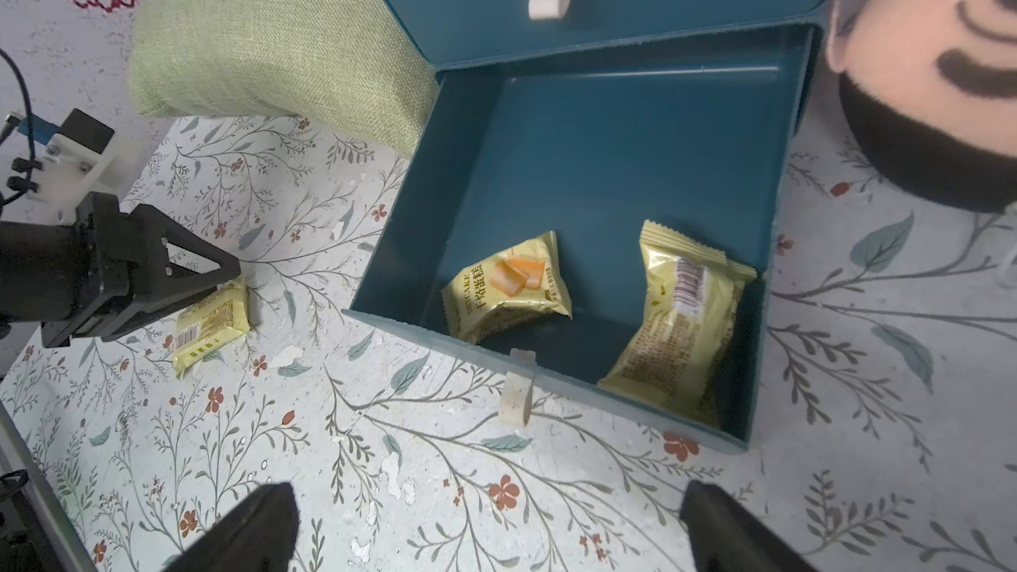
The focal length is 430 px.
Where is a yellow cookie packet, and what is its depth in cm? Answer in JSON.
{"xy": [512, 288], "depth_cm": 23.0}
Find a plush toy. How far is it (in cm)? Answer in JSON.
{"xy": [969, 61], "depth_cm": 13.9}
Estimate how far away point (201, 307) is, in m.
0.35
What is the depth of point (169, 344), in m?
0.39
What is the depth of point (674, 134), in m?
0.25
